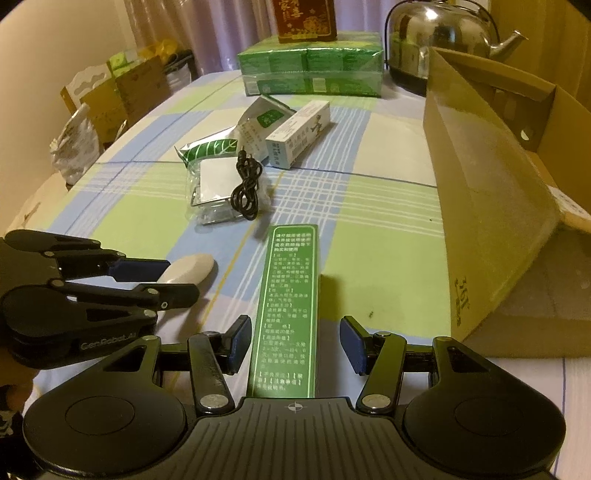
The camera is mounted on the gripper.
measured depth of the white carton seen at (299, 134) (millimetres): 303
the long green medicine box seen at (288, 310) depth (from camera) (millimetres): 126
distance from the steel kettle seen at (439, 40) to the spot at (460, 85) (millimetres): 349
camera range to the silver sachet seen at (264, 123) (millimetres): 314
